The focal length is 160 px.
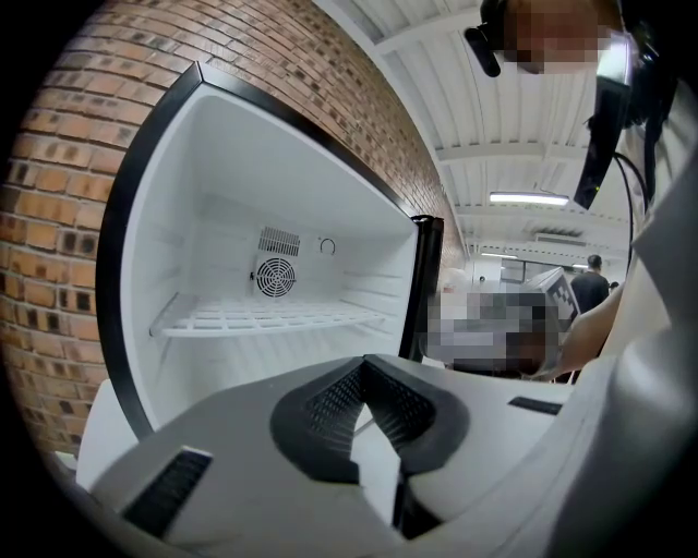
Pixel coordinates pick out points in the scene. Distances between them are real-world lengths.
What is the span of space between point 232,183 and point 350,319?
0.931ft

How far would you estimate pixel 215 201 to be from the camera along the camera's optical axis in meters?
0.21

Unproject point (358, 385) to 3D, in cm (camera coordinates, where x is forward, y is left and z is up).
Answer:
(9.0, 0.1, -6.8)

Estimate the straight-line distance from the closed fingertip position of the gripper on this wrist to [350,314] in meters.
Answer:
0.21

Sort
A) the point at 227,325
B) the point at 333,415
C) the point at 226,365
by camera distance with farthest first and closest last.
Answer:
the point at 226,365
the point at 227,325
the point at 333,415

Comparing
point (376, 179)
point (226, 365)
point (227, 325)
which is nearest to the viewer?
point (227, 325)

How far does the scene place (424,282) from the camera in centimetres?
31.9

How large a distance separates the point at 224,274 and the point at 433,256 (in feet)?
1.30

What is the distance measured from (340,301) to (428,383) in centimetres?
38.5

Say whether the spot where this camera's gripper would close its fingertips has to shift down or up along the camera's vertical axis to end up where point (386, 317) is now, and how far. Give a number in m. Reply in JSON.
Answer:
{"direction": "down", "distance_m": 0.039}

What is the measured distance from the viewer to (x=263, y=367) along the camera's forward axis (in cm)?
31.1

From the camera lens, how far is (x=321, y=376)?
73 mm

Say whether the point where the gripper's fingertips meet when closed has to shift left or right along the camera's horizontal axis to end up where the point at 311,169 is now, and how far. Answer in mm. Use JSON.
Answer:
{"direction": "left", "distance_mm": 64}

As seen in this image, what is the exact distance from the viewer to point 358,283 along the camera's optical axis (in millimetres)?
406

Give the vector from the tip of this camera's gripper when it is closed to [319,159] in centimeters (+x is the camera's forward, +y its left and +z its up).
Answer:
(3.7, 5.1, 17.3)

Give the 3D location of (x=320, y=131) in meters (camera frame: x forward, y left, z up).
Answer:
(0.128, 0.039, 0.141)

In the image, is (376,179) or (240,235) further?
(240,235)

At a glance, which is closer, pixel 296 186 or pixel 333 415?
pixel 333 415

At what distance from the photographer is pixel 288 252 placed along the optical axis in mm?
332

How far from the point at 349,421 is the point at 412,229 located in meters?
0.32

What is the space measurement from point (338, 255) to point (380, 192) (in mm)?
250

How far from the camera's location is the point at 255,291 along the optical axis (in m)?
0.28

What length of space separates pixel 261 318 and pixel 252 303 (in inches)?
3.96

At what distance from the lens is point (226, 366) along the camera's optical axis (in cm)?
24.8

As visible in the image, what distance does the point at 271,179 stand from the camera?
7.26 inches

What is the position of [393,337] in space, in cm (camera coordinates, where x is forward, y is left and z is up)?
(33.1, -6.9, -13.2)

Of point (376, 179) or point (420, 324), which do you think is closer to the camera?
point (376, 179)
